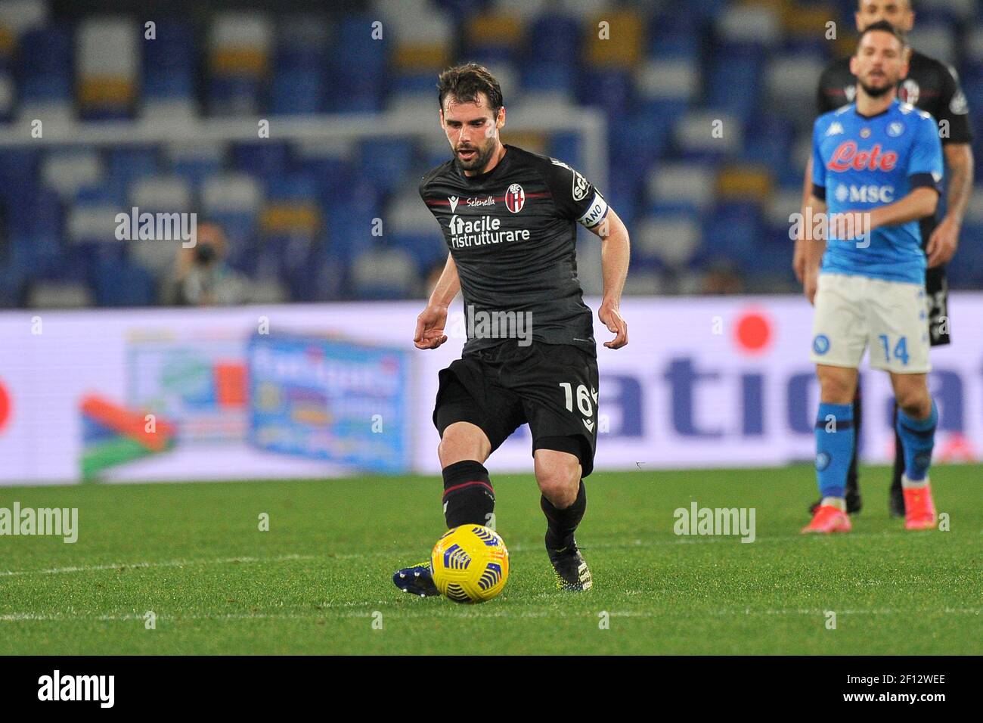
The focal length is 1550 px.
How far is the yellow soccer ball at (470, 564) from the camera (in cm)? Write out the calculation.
Edges: (430, 564), (509, 564)
True size ≈ 25.0 cm
Size in the image = 509 − 430 = 79 px
Distance = focal length × true size ÷ size in the image = 1550 × 25.0 ÷ 79 = 490.5 cm
